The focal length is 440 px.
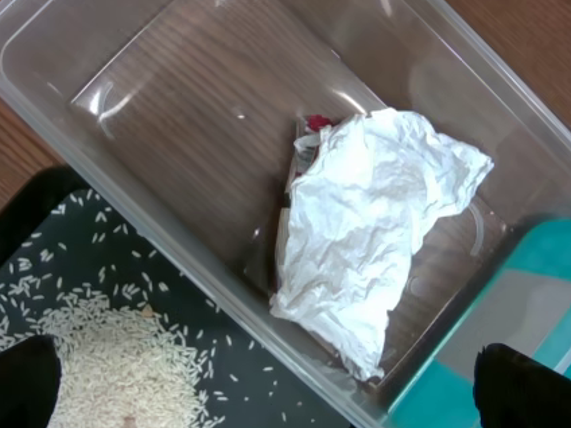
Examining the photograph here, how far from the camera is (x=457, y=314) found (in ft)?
1.035

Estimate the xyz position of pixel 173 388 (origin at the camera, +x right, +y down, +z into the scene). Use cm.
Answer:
(-7.4, 11.4, 28.4)

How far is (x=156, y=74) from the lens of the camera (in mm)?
293

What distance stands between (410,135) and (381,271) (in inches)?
4.03

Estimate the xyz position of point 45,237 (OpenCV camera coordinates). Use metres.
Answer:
(-0.155, 0.015, 0.275)

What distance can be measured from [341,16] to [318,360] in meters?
0.214

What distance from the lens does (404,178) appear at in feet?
0.916

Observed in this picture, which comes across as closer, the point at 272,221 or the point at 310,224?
the point at 310,224

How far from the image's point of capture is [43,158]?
280 mm

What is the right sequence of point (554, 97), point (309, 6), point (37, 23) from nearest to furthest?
point (37, 23)
point (309, 6)
point (554, 97)

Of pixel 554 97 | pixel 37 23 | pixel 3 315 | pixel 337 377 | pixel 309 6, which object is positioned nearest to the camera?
pixel 37 23

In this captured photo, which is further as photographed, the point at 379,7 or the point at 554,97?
the point at 554,97

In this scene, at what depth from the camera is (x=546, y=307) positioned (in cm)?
25.4

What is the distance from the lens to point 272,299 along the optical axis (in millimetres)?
225

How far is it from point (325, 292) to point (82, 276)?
15.8 centimetres

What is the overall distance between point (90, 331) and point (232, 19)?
23.2 cm

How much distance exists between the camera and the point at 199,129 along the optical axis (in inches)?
11.75

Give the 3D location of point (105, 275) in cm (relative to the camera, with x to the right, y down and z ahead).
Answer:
(-11.7, 4.0, 28.1)

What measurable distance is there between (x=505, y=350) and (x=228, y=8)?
11.31 inches

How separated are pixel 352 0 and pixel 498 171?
0.486ft

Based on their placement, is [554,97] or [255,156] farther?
[554,97]

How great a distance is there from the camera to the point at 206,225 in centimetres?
29.8

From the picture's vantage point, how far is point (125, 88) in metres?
0.289
